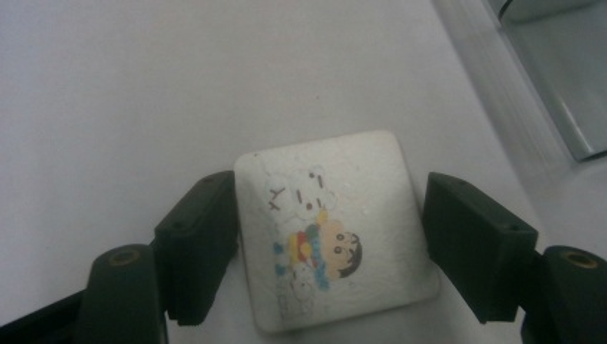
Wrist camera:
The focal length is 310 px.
In this picture, how far from the camera is the small white square tile at <337, 187>? Roughly is fine.
around 4 inches
Figure out whether pixel <428, 218> or pixel <204, 36> is nearer the camera.
pixel <428, 218>
How far back from the lens is pixel <45, 172>? Roughly is fine.
around 4 inches
